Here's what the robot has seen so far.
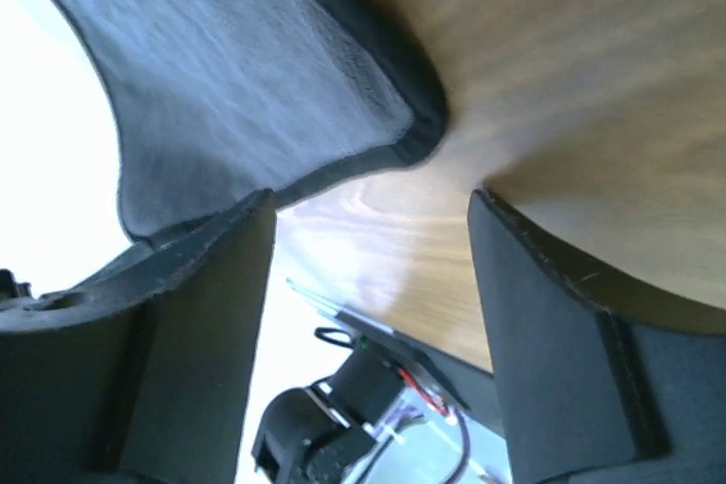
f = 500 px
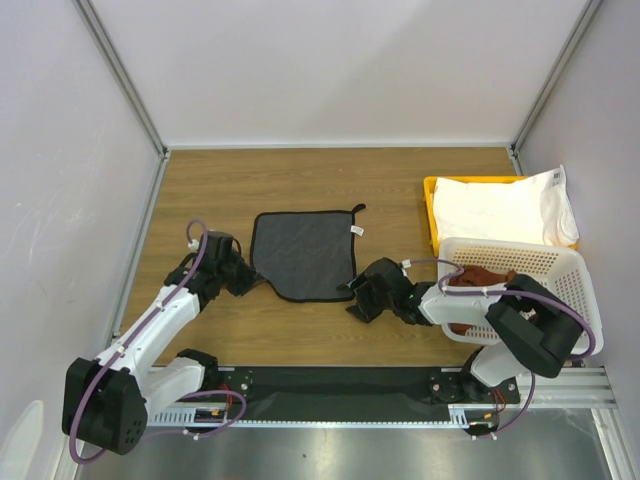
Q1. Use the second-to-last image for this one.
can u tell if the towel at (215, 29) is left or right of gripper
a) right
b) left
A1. b

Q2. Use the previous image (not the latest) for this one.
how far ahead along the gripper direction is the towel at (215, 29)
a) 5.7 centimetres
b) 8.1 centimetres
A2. b

